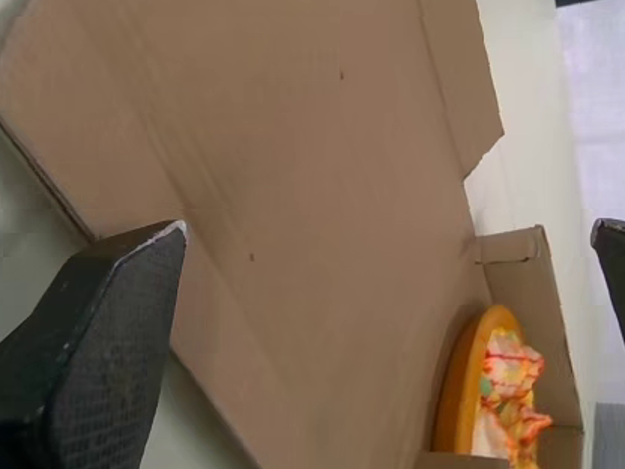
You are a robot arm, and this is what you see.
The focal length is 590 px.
The estimated depth of the point at (x=428, y=181) from the camera is 26.9cm.
The distance between the lens and the point at (x=247, y=134) is 14.5cm.
From the viewpoint, the point at (x=492, y=226) is farther than the point at (x=141, y=134) by approximately 27.3cm.
Straight-line distance, the point at (x=391, y=96) to the point at (x=41, y=304): 18.4cm.
Measured point to point, the point at (x=428, y=181) and the point at (x=365, y=305) are 8.4cm apart.
